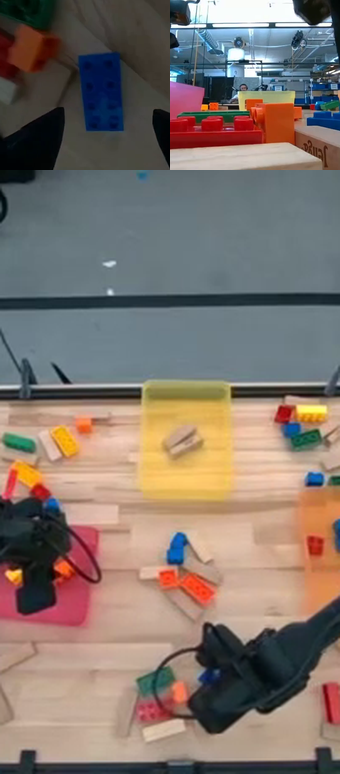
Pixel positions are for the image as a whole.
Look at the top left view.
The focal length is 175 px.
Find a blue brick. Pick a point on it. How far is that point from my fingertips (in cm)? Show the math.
Where the fingertips would meet: at (111, 114), depth ≈ 10.9 cm
Blue brick: at (101, 91), depth ≈ 14.2 cm
Ahead = object depth − fingertip depth = 14.2 − 10.9 = 3.3 cm
Right of the fingertips ≈ -0.5 cm
Down from the fingertips ≈ -1.3 cm
Total distance = √(ahead² + right² + down²) = √(3.3² + (-0.5)² + (-1.3)²) = 3.6 cm
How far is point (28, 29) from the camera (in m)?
0.127
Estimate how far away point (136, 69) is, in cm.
15.0
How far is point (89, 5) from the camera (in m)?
0.145
